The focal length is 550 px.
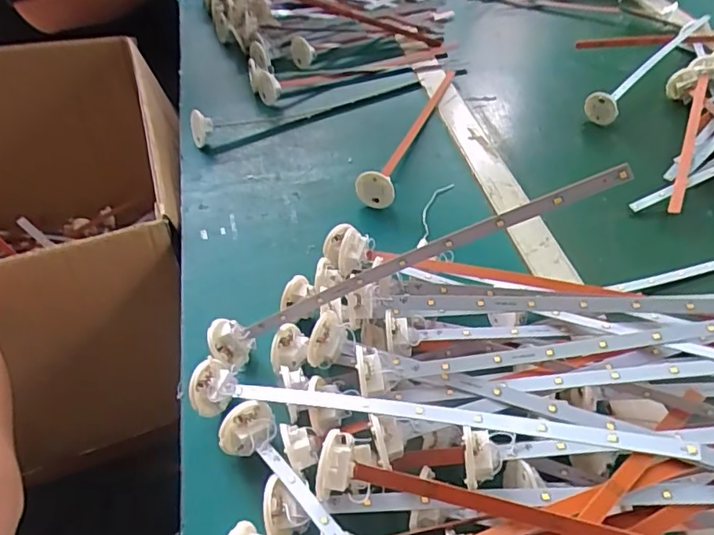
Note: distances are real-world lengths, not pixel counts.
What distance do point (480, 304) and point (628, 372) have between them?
9.9cm

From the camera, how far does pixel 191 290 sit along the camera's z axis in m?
0.470

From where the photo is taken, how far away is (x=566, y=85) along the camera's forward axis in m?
0.729

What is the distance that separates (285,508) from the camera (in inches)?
12.61

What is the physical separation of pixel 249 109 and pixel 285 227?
241 millimetres

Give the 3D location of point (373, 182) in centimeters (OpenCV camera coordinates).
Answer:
(1.6, -8.3, 53.8)

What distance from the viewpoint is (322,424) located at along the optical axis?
36.2 centimetres

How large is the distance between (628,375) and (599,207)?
26.3 cm

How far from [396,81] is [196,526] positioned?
0.600 meters

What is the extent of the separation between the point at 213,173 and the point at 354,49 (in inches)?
13.02

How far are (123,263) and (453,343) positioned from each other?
309 mm

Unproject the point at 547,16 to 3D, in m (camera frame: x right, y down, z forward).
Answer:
(0.322, -0.426, 0.939)

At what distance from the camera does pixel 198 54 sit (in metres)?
0.909

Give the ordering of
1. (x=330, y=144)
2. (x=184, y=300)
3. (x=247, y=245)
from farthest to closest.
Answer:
(x=330, y=144) > (x=247, y=245) > (x=184, y=300)

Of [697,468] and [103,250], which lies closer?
[697,468]

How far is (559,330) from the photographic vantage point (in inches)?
15.05

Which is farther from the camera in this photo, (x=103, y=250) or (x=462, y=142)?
(x=462, y=142)

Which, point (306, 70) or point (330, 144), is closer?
point (330, 144)

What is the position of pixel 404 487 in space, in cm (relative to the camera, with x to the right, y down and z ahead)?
(2.7, 12.6, 31.7)

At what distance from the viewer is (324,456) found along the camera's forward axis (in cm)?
31.5

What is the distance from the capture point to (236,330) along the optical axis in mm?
408

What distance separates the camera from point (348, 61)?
78.1 cm

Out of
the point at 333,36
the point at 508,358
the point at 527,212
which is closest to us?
the point at 527,212
